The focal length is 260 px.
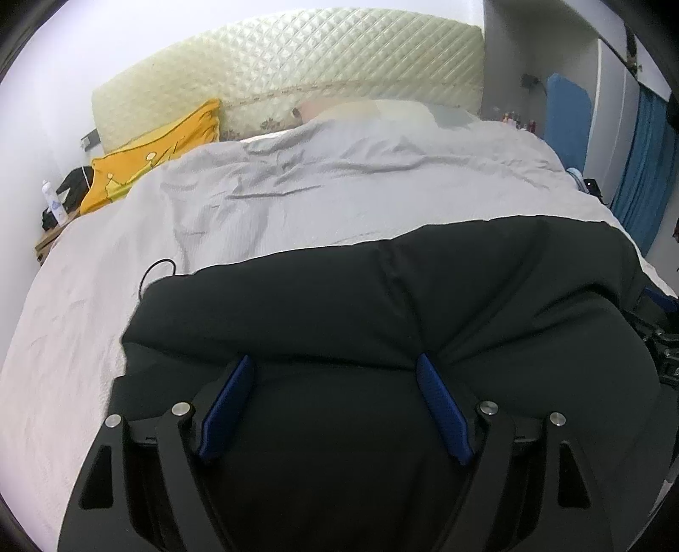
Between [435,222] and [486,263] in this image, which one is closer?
[486,263]

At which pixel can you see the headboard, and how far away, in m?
(297, 72), 0.733 m

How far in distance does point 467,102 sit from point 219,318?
4.344 feet

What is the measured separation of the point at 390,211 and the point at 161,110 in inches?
39.23

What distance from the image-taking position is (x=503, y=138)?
1.839 feet

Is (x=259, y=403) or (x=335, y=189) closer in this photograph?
(x=259, y=403)

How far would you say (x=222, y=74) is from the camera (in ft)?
2.19

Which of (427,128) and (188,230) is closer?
(188,230)

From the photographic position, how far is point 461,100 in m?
0.86

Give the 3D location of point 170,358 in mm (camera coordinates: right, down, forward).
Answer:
(-85, 38, 113)

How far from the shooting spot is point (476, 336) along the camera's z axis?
0.11 meters

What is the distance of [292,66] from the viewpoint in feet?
2.34

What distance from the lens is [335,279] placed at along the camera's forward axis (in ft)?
0.41

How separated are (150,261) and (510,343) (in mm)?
451

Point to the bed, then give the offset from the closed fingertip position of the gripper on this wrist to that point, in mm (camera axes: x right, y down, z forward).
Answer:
(297,204), offset (-63, -174, 303)

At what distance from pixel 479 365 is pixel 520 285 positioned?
1.94 inches

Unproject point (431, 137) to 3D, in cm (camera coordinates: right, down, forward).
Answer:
(23.1, -35.3, 52.5)

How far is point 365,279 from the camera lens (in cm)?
12.5

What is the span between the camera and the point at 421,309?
4.67 inches
